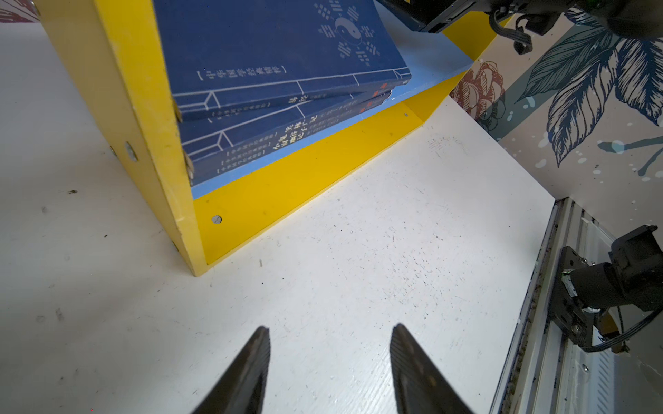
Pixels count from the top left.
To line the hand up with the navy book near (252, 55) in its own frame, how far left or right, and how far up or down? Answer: 0.042 m left, 0.098 m up.
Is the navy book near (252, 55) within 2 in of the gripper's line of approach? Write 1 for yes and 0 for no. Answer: 0
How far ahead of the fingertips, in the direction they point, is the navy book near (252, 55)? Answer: 0.091 m forward.
